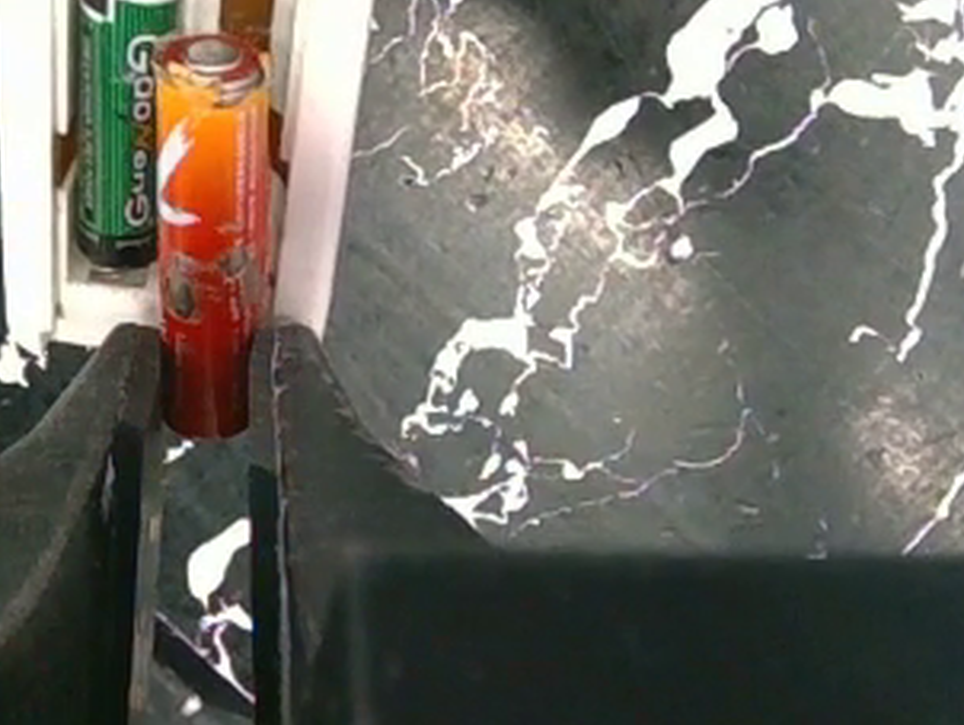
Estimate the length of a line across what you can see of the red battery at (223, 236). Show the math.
Actual span ≈ 1.1 cm
Edges: (161, 236), (272, 236)
Span in pixels = 272 − 161 = 111 px
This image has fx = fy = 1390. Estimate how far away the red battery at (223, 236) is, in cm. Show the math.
Distance from the camera = focal length × actual span / span in pixels = 1390 × 1.1 / 111 = 13.8 cm
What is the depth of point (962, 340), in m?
0.25
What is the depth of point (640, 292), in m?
0.26
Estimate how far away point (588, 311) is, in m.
0.27
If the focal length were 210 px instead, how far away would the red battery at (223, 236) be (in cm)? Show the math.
Distance from the camera = focal length × actual span / span in pixels = 210 × 1.1 / 111 = 2.1 cm
